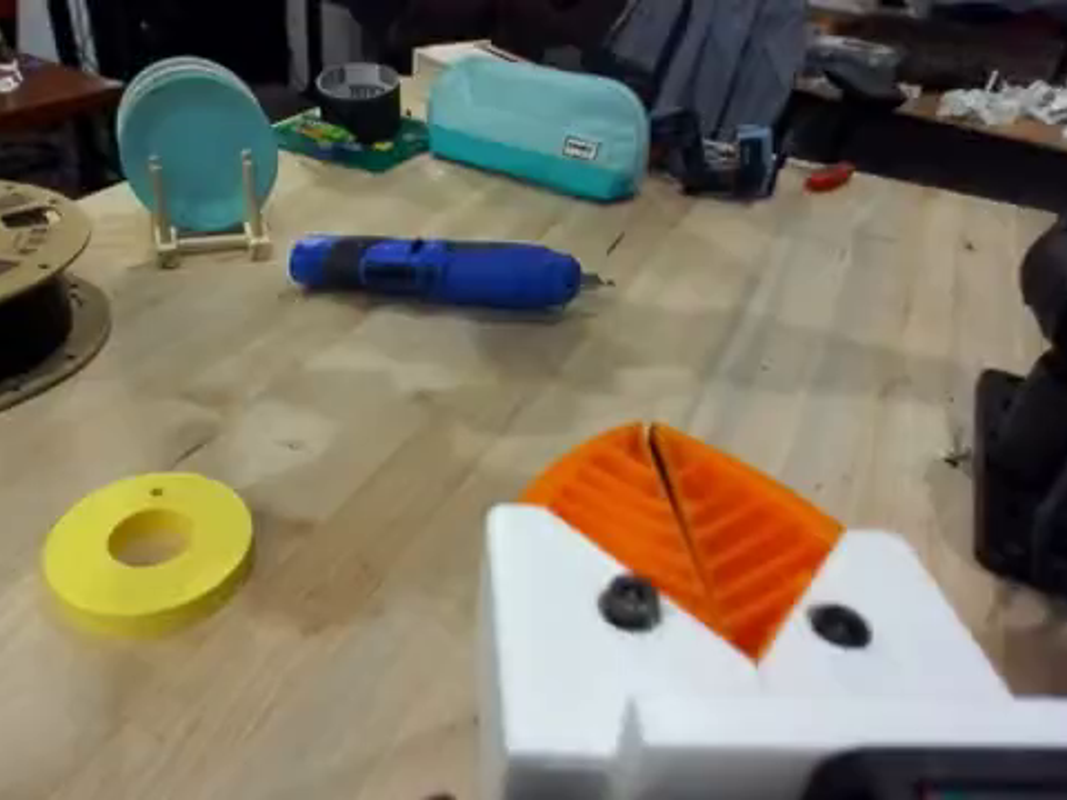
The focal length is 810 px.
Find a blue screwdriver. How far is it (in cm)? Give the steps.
Position in the image: (436, 267)
Edges: (287, 262), (585, 281)
Size in pixels = sqrt((585 - 287)**2 + (281 - 262)**2) = 299 px
Real size ~ 20.8 cm
Distance from the camera = focal length * real size / size in pixels = 810 * 20.8 / 299 = 56.3 cm
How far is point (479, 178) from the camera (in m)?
0.792
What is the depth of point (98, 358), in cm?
50.3
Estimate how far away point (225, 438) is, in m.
0.448
